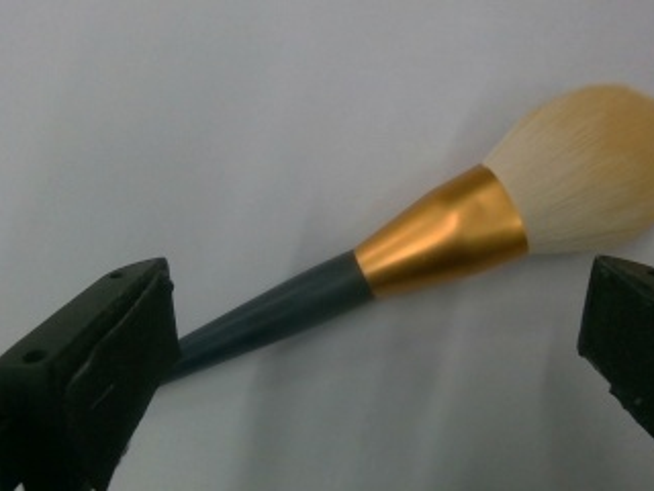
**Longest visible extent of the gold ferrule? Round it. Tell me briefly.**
4 cm, roughly.

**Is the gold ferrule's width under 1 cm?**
no

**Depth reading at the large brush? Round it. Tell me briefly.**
Close to 11 cm.

